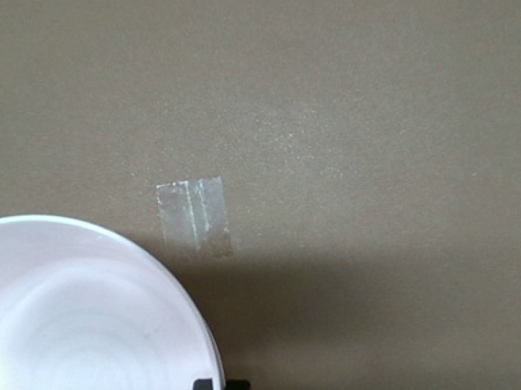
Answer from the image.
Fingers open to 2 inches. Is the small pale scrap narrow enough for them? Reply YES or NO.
YES
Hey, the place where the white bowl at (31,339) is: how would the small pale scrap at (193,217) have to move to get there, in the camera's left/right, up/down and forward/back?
left 2.4 inches, then down 1.8 inches, then forward 0.1 inches
